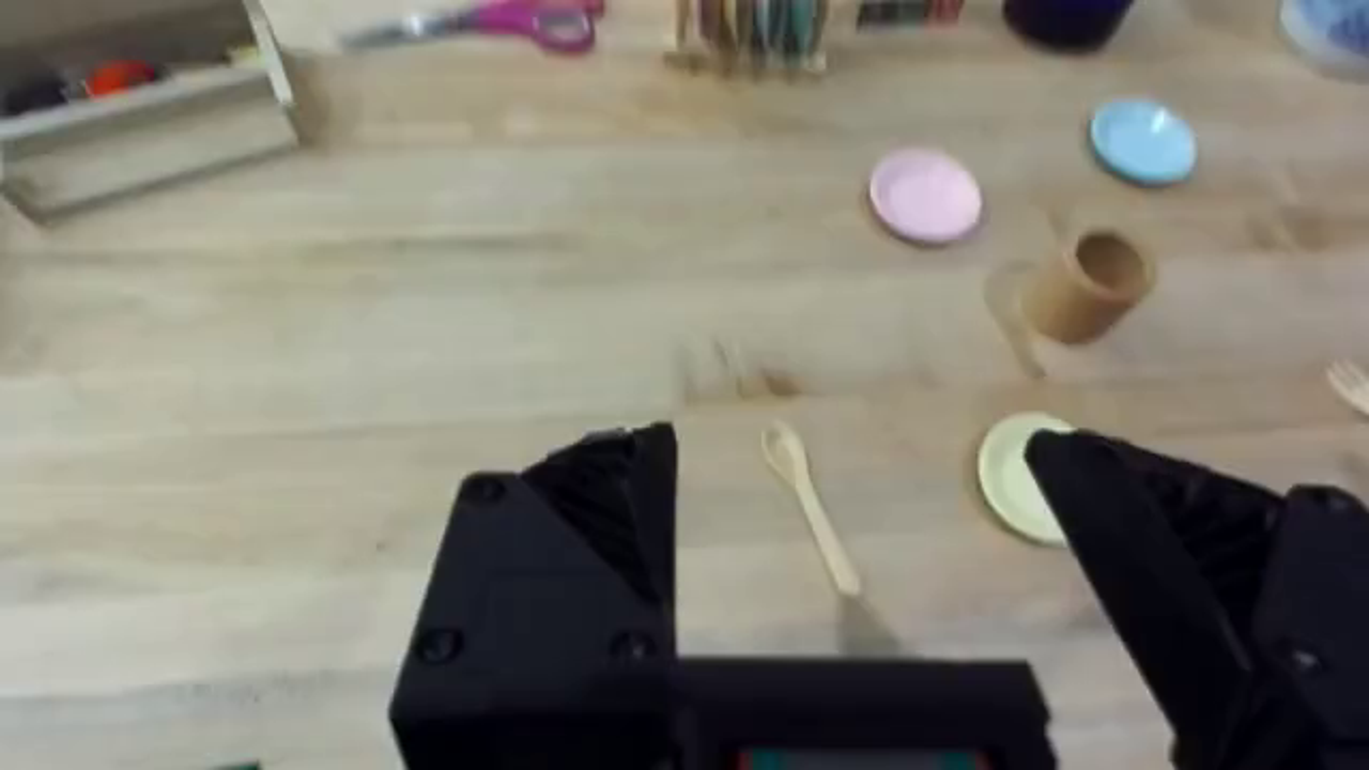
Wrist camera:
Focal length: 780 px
<question>Any idea how wide the pink plate @ (925,189) is? Use cm. No need to be exact. Format: JSON</question>
<answer>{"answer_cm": 8}</answer>
<question>What's the z-distance of the pink plate @ (925,189) from the camera? Use cm. No need to be exact. Format: JSON</question>
<answer>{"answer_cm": 56}</answer>
